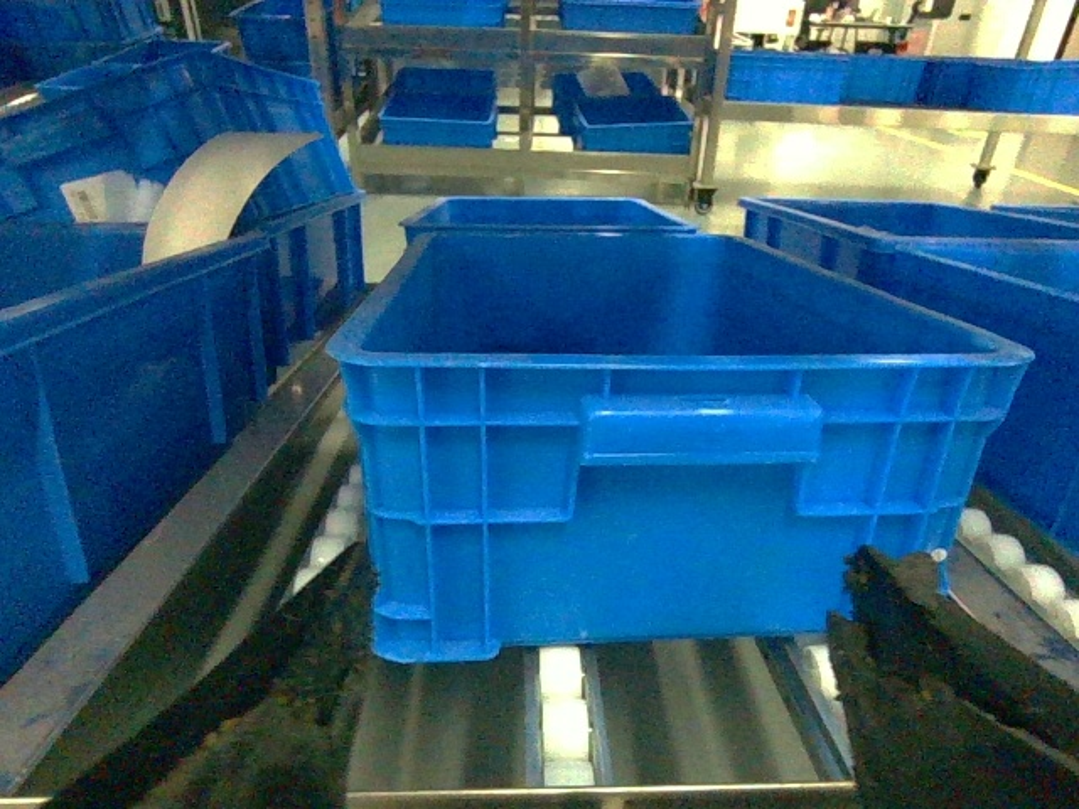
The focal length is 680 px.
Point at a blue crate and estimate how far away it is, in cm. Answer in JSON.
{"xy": [643, 439], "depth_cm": 28.3}
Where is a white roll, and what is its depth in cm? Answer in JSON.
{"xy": [560, 661], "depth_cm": 35.2}
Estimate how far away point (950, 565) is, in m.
0.406
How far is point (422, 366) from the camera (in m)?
0.277
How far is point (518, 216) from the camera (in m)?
1.077
